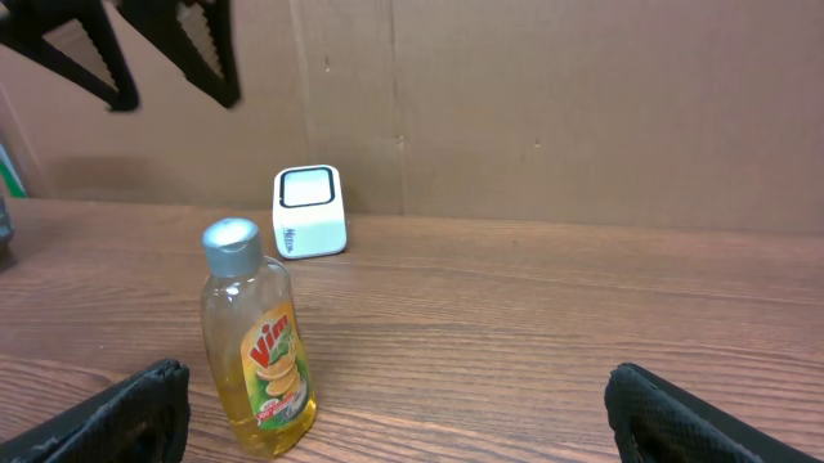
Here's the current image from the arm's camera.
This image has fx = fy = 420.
The gap from the gripper tips to the yellow bottle is around one hundred eighty-five millimetres.
